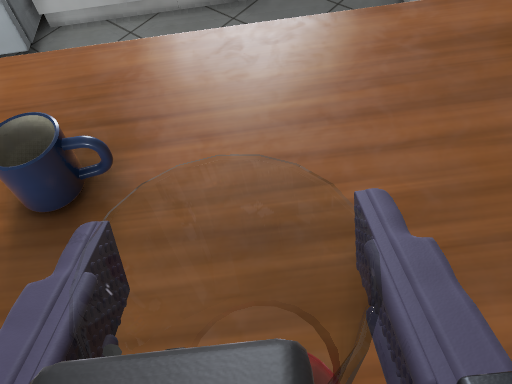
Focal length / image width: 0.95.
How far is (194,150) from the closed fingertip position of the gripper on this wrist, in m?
0.339

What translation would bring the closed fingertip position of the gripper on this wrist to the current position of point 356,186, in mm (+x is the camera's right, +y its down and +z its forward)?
(96, -21, 282)

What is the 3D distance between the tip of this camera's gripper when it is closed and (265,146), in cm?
32.8

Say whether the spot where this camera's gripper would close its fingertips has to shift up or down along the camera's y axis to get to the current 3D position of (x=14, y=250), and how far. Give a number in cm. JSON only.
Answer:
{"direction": "down", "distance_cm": 3.6}

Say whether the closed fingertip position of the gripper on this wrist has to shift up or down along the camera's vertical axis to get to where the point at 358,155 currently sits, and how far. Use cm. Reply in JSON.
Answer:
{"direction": "up", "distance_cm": 5.1}

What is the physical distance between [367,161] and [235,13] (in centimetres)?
191.7

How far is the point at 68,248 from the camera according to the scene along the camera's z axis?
0.139 m

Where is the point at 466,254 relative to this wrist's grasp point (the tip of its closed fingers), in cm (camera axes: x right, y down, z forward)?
(17.3, 3.3, 23.1)

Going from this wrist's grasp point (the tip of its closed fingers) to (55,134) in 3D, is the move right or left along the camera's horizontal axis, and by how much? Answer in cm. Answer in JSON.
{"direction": "left", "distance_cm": 16.6}

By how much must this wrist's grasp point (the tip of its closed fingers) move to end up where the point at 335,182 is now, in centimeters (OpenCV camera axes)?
(7.8, -2.5, 28.7)

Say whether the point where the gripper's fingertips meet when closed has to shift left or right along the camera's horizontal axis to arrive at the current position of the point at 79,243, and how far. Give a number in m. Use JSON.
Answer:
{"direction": "left", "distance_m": 0.044}

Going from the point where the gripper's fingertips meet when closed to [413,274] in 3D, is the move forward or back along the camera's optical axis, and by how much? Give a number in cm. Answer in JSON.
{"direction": "back", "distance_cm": 4.8}

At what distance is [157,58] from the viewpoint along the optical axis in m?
0.581

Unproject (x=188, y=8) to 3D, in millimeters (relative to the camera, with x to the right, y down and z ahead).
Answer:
(-312, -848, 2262)

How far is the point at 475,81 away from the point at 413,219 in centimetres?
18.7

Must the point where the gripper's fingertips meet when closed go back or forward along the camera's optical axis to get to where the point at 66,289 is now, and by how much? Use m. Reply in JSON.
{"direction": "back", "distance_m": 0.035}

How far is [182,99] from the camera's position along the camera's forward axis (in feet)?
1.749

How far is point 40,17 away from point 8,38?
0.880ft

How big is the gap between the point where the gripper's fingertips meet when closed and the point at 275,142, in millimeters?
331

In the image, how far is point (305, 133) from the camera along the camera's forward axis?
484 millimetres
